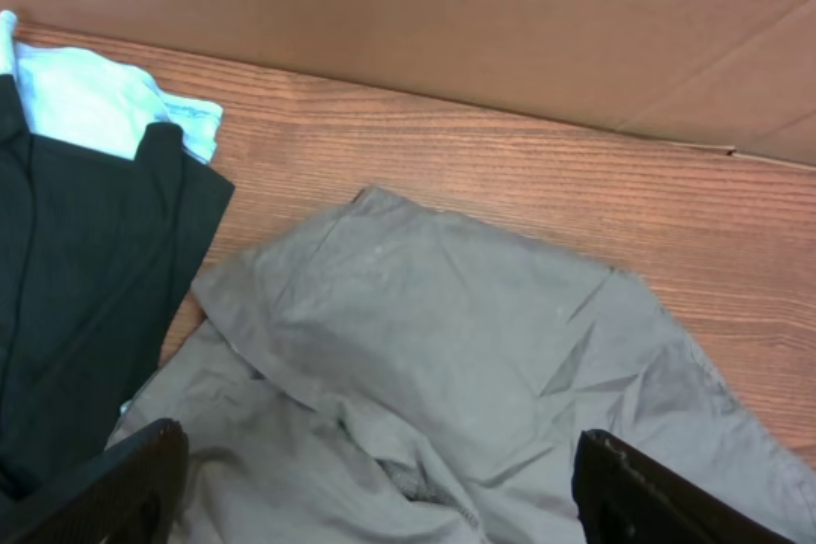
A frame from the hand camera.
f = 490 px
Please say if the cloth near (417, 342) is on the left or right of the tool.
right
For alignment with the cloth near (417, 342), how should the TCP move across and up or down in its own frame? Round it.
right by 3cm and down by 14cm
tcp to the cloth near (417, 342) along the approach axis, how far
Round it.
24cm
